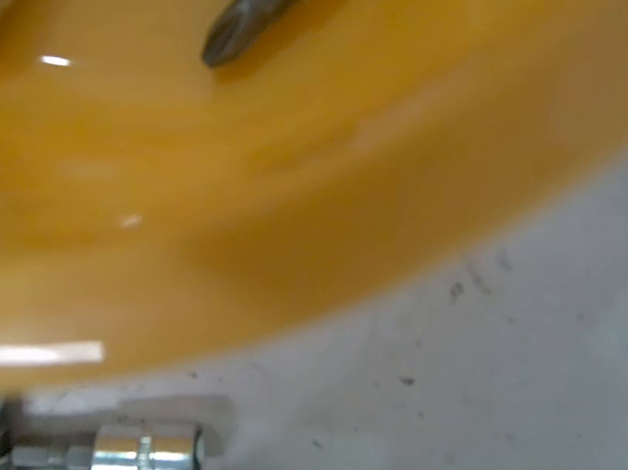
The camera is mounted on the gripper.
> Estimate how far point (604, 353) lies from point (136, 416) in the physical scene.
I get 8cm.
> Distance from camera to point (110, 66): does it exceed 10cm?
No
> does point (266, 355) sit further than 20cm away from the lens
No
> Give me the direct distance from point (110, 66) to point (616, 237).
Just about 9cm.
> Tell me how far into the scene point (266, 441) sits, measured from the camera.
I'd estimate 9cm.
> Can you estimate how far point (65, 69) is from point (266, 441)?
My estimate is 7cm.
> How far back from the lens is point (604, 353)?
10cm or so.
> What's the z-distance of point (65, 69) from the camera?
That's 8cm.
